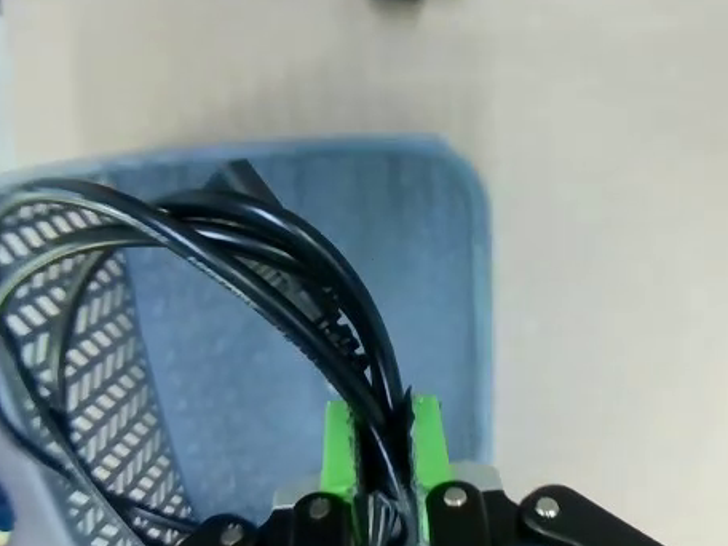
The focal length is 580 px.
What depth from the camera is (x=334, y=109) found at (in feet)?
0.967

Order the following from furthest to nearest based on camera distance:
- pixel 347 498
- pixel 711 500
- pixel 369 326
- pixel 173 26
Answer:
1. pixel 711 500
2. pixel 173 26
3. pixel 369 326
4. pixel 347 498

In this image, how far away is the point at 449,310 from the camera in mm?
318

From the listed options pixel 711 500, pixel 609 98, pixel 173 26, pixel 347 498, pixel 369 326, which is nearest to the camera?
pixel 347 498

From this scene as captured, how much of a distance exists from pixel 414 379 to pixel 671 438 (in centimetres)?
17.3

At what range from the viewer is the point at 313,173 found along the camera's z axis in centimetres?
30.6

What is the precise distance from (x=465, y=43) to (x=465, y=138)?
0.160 feet

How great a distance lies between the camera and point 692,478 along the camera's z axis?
13.06 inches

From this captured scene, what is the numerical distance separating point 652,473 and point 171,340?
32.7 cm

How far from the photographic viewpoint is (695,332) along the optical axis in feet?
0.984

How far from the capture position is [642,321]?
30.3cm

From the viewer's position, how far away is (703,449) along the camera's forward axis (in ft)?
1.062

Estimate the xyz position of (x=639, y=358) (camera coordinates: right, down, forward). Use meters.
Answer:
(0.161, 0.050, 0.311)

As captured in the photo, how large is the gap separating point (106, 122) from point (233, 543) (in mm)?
293

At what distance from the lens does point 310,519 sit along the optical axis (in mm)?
100

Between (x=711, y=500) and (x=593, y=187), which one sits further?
(x=711, y=500)

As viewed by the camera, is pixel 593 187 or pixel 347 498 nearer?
pixel 347 498

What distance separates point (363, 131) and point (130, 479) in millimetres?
254

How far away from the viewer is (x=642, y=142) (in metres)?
0.272

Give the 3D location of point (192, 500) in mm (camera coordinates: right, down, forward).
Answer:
(-131, 169, 399)

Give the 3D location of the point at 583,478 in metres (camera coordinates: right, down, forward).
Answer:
(0.143, 0.134, 0.344)

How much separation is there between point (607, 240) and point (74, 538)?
0.337 meters
